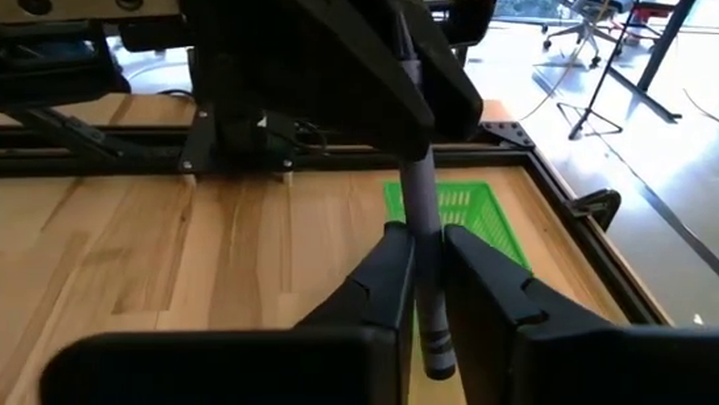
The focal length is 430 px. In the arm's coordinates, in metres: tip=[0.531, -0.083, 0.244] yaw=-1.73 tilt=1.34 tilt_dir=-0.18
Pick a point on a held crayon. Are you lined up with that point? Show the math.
Held crayon: at (420, 213)
Spot straight below the gripper: (434, 240)
Error right in the image ≈ -0.005 m
Error up in the image ≈ -0.001 m
Image right, in the arm's axes = (cos(yaw), sin(yaw)) = (cos(-1.73), sin(-1.73)) = (-0.159, -0.987)
Image up, in the arm's axes = (-sin(yaw), cos(yaw)) = (0.987, -0.159)
Move = error right · image right + error up · image up = -0.005 · (-0.159, -0.987) + (-0.001) · (0.987, -0.159) = (0.000, 0.005) m
New position = tip + move = (0.531, -0.083) + (0.000, 0.005) = (0.531, -0.078) m
Length of the move = √(0.000² + 0.005²) = 0.005 m
Lined up (within 0.02 m)? 0.005 < 0.02, so yes
